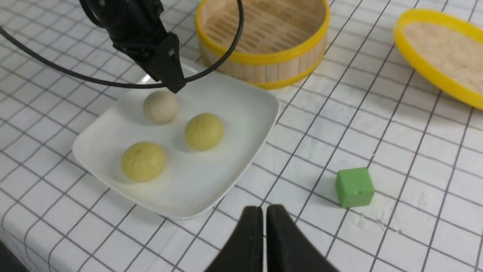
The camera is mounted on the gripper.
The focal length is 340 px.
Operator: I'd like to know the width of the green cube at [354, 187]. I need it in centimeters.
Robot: I'd put it at 4.2 cm.
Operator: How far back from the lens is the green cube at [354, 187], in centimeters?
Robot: Roughly 39.7 cm from the viewpoint.
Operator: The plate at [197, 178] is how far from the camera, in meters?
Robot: Its depth is about 0.453 m.
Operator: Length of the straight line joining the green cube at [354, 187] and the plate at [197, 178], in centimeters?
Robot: They're about 19.9 cm apart.
